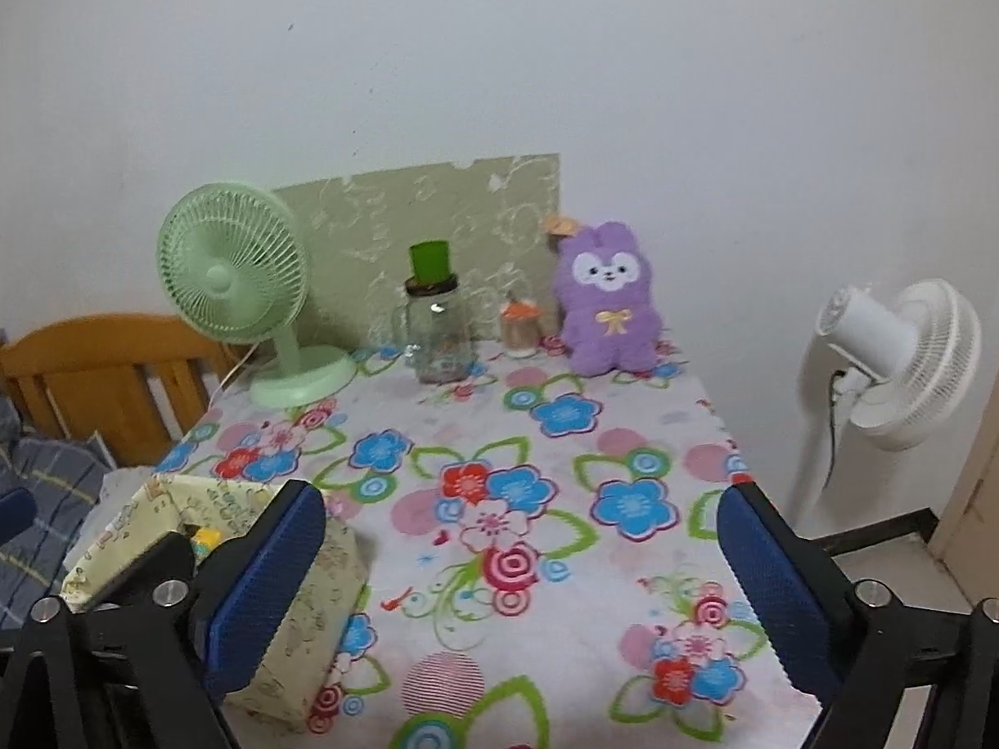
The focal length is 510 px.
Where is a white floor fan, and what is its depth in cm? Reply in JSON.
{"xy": [912, 352], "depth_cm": 58.9}
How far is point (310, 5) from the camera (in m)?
0.585
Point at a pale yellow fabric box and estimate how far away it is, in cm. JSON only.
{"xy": [299, 658], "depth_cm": 25.5}
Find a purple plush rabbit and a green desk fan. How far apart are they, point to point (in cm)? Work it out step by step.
Purple plush rabbit: at (603, 275), depth ≈ 66.7 cm
Green desk fan: at (230, 253), depth ≈ 51.9 cm
Difference in the image plane ≈ 45.4 cm
Depth difference = 66.7 − 51.9 = 14.8 cm
Distance = √(difference in the image plane² + depth difference²) = √(45.4² + 14.8²) = 47.8 cm
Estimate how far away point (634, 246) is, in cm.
70.3
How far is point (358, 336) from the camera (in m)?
0.814
